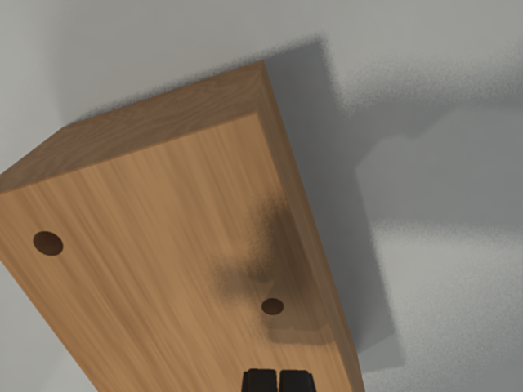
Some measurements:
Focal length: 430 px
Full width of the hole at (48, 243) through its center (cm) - 0.9 centimeters
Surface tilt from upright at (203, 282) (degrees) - 90 deg
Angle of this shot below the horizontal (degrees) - 62 deg
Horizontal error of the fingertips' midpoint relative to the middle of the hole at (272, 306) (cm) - 1.2 centimeters
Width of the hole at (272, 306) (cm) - 0.8 centimeters
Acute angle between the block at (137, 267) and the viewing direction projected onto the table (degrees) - 21 deg
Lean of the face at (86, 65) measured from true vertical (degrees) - 90 deg
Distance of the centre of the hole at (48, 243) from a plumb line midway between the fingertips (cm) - 8.0 centimeters
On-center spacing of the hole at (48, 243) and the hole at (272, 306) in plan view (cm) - 7.4 centimeters
